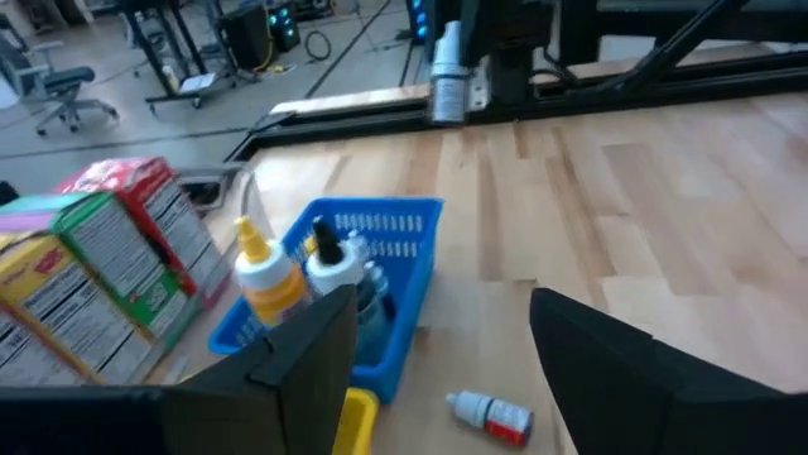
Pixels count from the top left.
Question: Teleop here, how wide is the small bottle near x=484, y=411 so I can set the jaws?
Answer: about 0.7 inches

Question: Is the small bottle near x=484, y=411 nearer to the camera than the blue tray near x=394, y=220, or the other way round?
Answer: the small bottle

Question: camera to the yellow bottle near x=268, y=272 distance pls
Answer: about 8.7 inches

Question: Depth to the yellow basket near x=360, y=408, please.
Answer: about 7.6 inches

